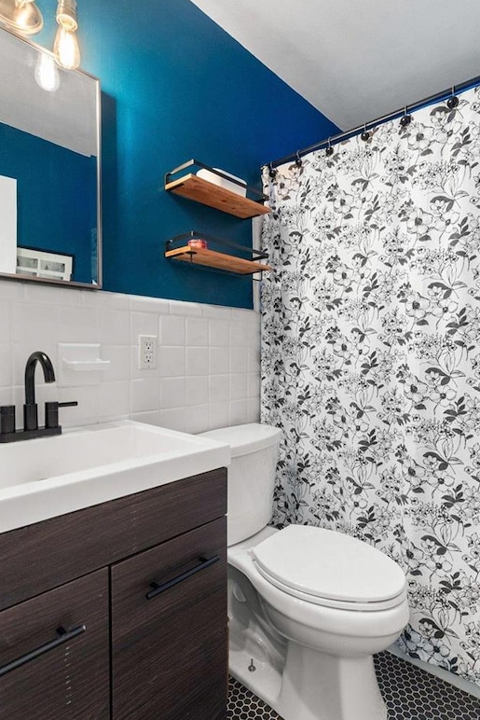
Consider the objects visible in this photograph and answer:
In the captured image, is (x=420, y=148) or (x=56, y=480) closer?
(x=56, y=480)

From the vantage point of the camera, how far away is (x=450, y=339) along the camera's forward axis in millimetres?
1399

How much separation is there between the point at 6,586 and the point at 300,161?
1.79 m

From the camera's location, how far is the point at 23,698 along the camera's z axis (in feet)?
2.27

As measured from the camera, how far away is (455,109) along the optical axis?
1369 millimetres

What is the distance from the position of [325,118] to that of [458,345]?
1647 mm

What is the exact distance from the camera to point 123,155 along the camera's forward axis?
1403 mm

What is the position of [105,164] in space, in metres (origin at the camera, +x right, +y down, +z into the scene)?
(-0.43, -0.63, 1.36)

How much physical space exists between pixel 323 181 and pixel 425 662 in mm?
1892

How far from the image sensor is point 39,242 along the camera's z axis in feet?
3.88

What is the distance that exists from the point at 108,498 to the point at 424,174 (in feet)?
4.71

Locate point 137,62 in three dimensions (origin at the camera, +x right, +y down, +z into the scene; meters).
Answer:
(-0.35, -1.02, 1.44)

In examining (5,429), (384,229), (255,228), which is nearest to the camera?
(5,429)

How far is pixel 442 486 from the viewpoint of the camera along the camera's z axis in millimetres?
1426

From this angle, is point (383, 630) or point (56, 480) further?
point (383, 630)

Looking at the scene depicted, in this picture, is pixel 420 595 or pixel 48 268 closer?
pixel 48 268

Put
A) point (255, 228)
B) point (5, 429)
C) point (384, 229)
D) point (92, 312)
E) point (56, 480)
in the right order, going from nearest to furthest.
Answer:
point (56, 480)
point (5, 429)
point (92, 312)
point (384, 229)
point (255, 228)

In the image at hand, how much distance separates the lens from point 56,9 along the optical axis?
1.22 m

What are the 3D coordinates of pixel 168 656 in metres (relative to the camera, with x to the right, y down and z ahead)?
(-0.15, 0.64, 0.91)

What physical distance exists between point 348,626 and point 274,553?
31 cm

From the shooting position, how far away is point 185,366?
5.20ft

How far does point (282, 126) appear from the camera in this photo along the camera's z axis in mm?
2063

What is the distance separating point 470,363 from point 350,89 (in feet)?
5.24
